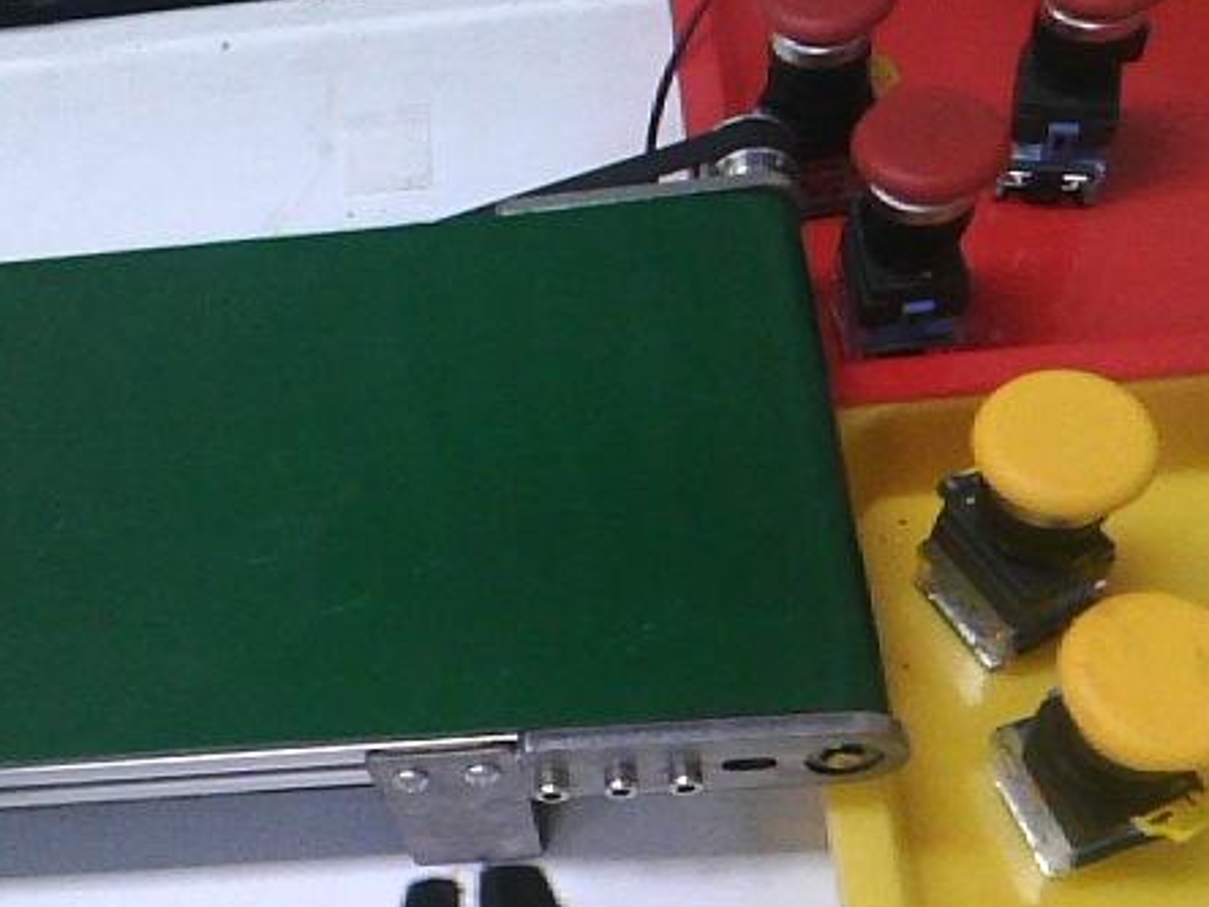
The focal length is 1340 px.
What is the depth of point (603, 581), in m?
0.299
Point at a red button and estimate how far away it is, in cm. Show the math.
Position in the image: (929, 145)
Endpoints: (856, 132), (1006, 162)
Apparent span = sqrt((1006 - 856)^2 + (162 - 132)^2) = 153 px
Real span: about 3.7 cm
Distance from the camera = focal length * real span / apparent span = 1340 * 3.7 / 153 = 32.4 cm
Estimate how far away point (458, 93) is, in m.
0.482
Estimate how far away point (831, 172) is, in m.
0.412
